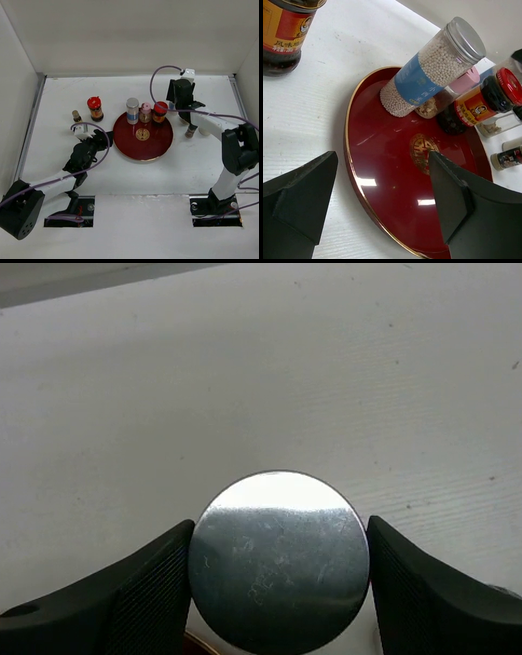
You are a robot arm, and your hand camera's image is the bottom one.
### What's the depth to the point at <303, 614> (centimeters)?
around 12.5 centimeters

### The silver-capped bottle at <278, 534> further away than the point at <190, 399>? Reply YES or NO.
NO

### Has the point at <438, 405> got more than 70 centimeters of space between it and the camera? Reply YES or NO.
NO

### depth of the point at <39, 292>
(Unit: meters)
around 0.384 meters

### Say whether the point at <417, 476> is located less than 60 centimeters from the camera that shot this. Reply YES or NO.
YES

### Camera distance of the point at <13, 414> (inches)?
around 13.5 inches

